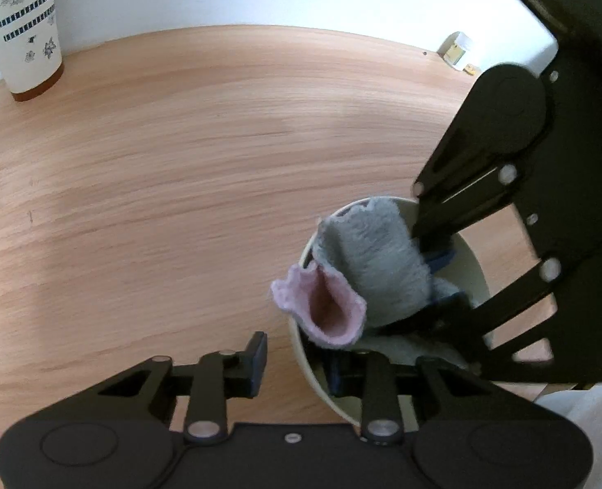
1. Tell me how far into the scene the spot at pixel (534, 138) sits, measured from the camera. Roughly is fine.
10 cm
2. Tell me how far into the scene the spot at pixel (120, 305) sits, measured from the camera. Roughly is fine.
15 cm
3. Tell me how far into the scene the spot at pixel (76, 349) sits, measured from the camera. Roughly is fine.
13 cm
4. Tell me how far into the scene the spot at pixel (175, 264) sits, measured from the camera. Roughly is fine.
17 cm
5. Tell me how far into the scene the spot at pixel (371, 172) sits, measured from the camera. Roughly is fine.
24 cm
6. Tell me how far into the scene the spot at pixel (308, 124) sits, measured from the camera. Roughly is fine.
24 cm
